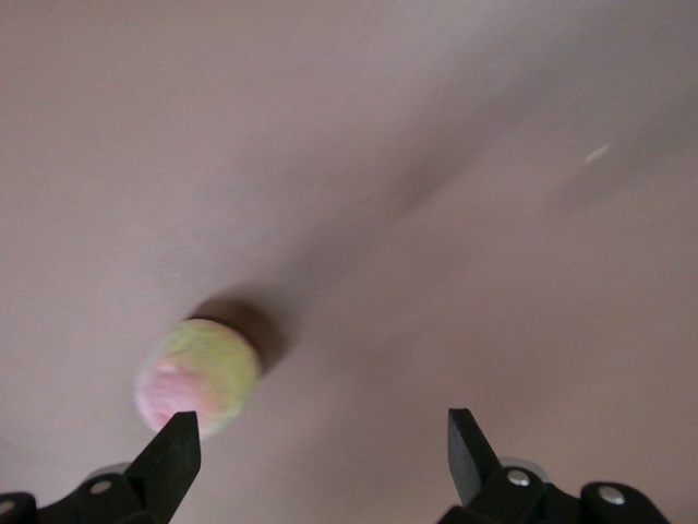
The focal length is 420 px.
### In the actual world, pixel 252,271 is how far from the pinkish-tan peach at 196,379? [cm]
~7.5 centimeters.

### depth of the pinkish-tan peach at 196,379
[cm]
~25.0 centimeters.

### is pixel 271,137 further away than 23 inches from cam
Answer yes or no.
No.

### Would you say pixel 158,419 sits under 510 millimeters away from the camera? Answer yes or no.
Yes.

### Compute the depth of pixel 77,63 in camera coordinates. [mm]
~241 millimeters.

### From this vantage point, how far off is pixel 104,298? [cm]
~30.1 centimeters.

